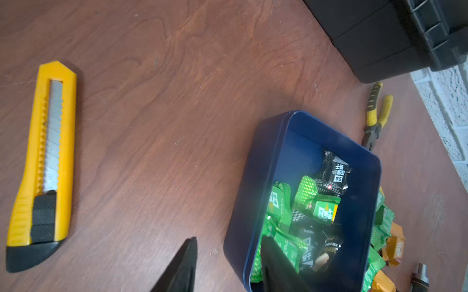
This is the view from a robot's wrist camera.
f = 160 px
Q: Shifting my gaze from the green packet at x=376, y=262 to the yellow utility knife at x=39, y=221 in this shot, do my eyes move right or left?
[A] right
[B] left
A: [B]
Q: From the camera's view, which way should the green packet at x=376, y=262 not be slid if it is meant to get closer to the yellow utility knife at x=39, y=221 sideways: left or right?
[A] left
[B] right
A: [B]
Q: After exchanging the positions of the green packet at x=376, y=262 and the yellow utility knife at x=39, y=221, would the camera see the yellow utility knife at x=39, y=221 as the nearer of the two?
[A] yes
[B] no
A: [B]
